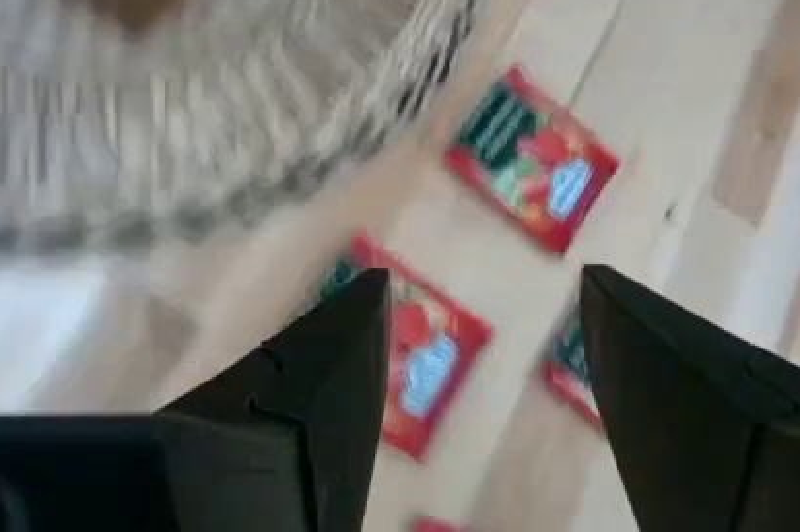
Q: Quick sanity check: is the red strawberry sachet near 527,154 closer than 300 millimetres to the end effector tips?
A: Yep.
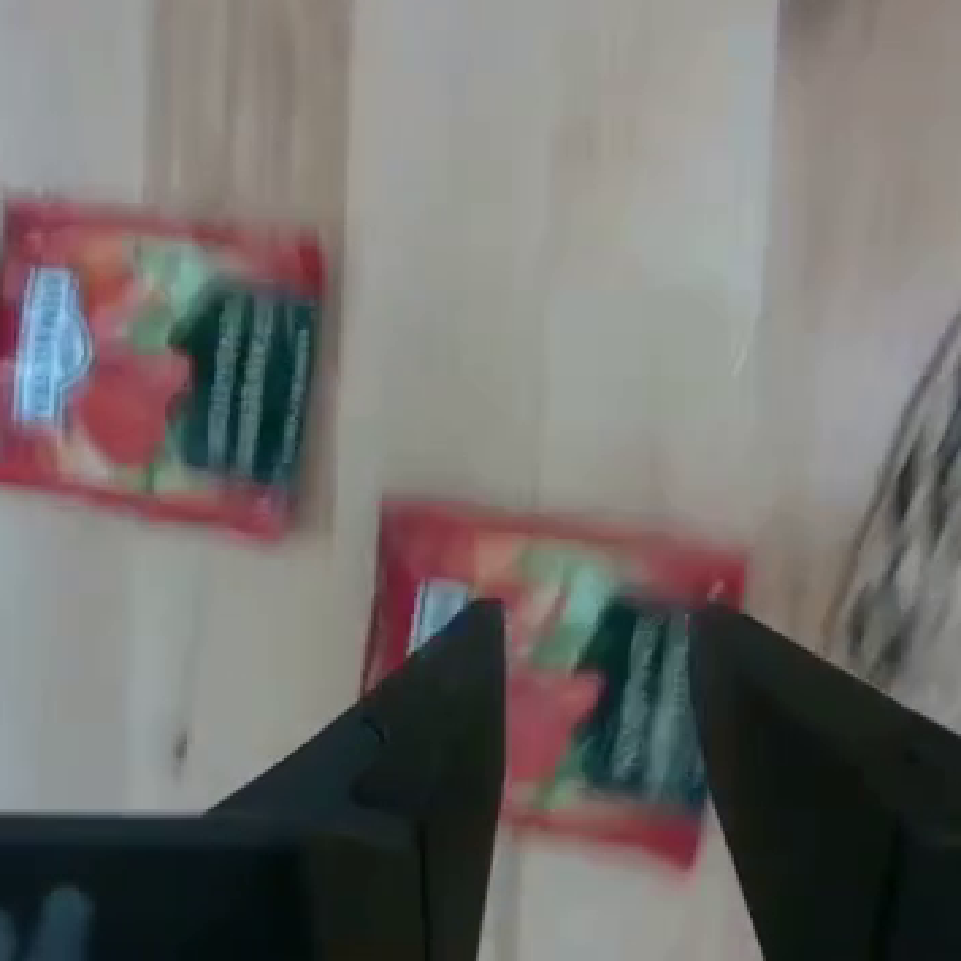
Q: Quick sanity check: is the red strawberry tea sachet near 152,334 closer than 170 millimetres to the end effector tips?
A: Yep.
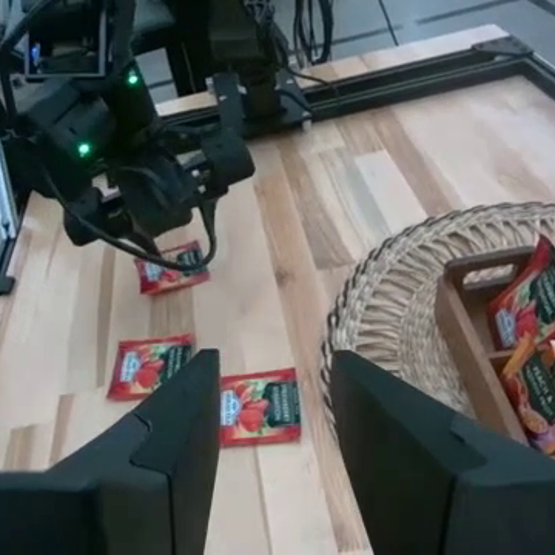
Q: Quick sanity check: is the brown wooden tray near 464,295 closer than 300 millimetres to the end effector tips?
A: Nope.
